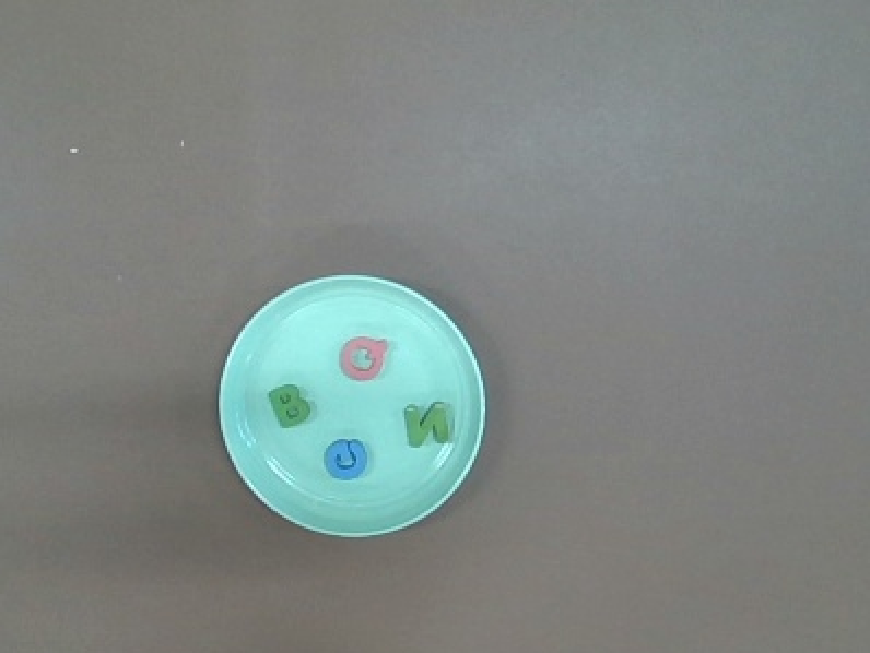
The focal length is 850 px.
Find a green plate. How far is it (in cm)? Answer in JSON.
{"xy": [353, 398], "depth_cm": 64.9}
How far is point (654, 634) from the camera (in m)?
0.685
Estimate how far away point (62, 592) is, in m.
0.703
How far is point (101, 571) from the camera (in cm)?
69.6
